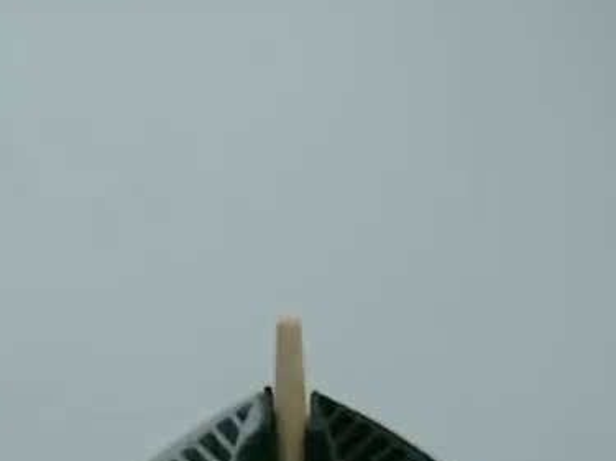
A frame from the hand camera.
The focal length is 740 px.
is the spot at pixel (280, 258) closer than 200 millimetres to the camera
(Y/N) N
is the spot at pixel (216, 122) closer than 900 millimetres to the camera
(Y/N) Y
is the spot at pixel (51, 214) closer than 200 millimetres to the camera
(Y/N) N
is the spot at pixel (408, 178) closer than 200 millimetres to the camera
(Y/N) N
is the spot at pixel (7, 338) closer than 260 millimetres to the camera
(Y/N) N
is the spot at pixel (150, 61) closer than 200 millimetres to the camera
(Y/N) N
